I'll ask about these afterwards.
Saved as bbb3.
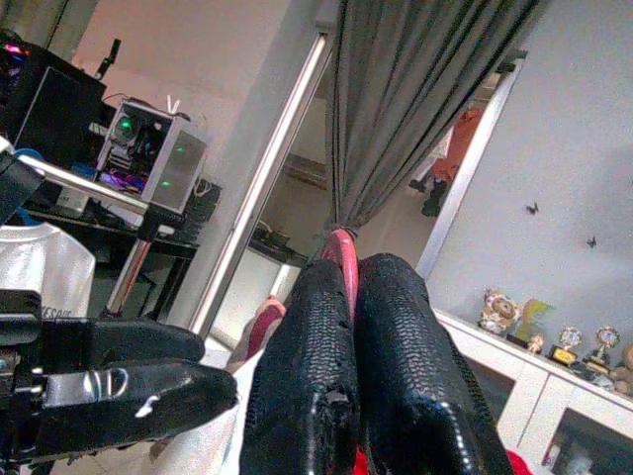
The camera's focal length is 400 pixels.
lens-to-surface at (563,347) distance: 129 centimetres.
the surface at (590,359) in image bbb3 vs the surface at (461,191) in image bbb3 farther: The surface at (461,191) in image bbb3.
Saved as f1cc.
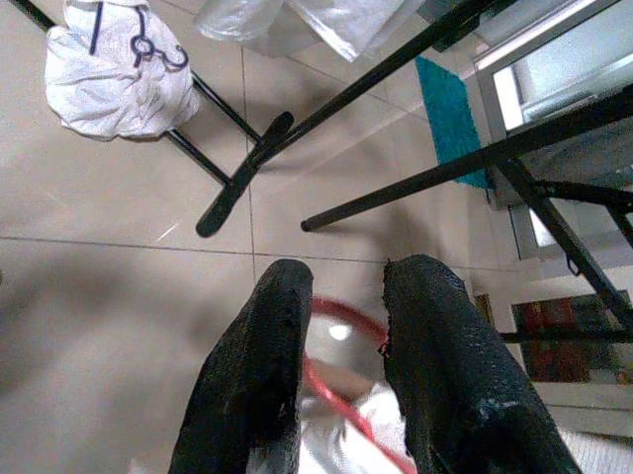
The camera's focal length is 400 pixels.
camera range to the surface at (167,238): 76 centimetres.
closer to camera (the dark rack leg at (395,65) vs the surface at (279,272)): The surface at (279,272).
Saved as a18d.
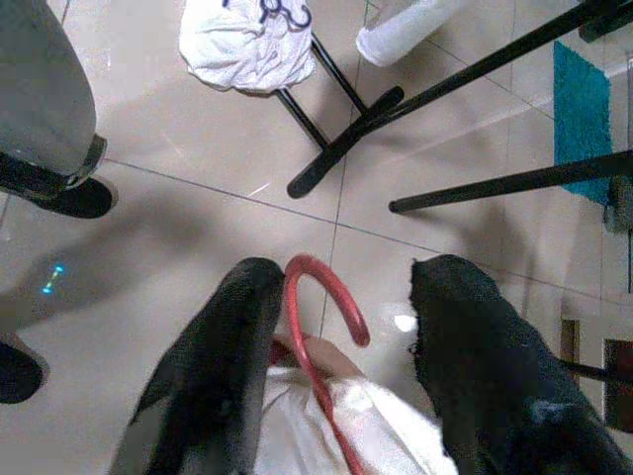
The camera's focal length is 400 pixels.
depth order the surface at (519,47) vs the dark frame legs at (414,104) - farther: The dark frame legs at (414,104).
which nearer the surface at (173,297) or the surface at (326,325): The surface at (173,297).
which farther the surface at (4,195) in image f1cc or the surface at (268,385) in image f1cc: The surface at (4,195) in image f1cc.
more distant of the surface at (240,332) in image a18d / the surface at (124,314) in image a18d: The surface at (124,314) in image a18d.
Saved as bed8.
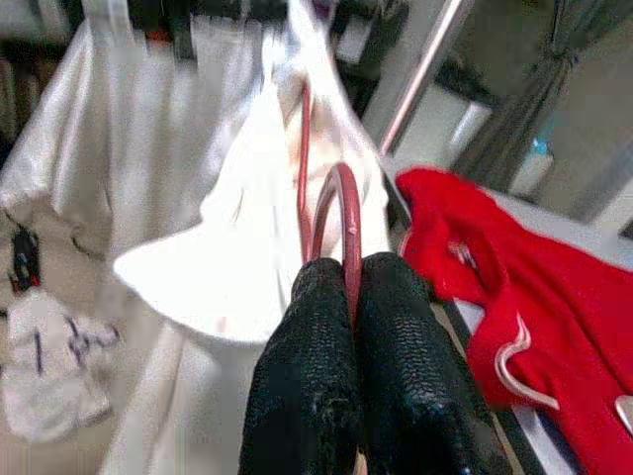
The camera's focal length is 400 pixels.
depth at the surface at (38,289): 110 centimetres.
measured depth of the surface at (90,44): 50 centimetres.
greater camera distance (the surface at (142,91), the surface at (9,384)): The surface at (9,384).
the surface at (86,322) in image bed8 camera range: 103 centimetres.
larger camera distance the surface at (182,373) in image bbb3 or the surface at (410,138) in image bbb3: The surface at (410,138) in image bbb3.
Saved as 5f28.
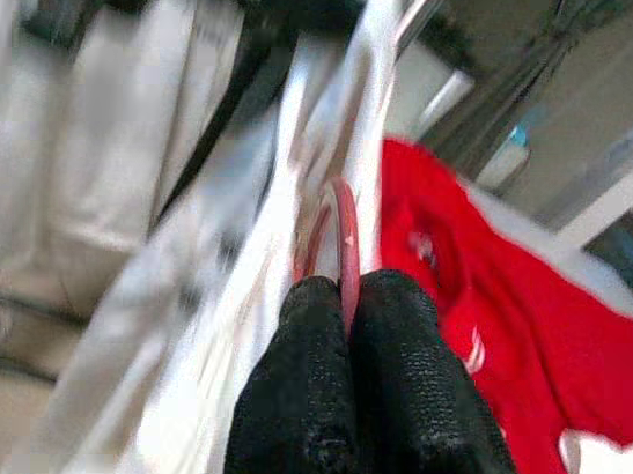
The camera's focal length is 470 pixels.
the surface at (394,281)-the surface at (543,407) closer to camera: The surface at (394,281).
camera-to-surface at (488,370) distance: 36 centimetres.
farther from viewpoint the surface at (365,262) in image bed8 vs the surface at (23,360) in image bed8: The surface at (23,360) in image bed8.
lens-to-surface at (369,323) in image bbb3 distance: 7 centimetres.
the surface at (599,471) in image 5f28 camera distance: 33 centimetres.
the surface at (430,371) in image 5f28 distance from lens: 6 centimetres.
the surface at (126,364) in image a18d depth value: 65 centimetres.
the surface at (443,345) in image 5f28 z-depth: 7 centimetres.
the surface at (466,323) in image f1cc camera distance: 7 centimetres.
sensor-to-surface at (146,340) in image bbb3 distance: 19 centimetres.
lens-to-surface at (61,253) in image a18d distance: 62 centimetres.
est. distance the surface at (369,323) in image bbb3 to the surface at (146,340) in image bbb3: 15 centimetres.
